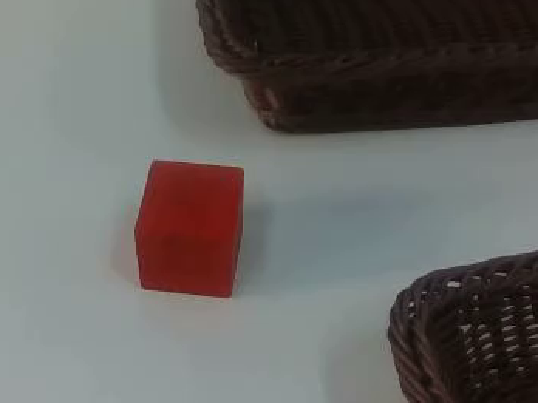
Seen from the camera, the untouched red cube at (x=189, y=227) lies at a depth of 45.7 cm.
The untouched red cube at (x=189, y=227) is approximately 5.1 cm in width.
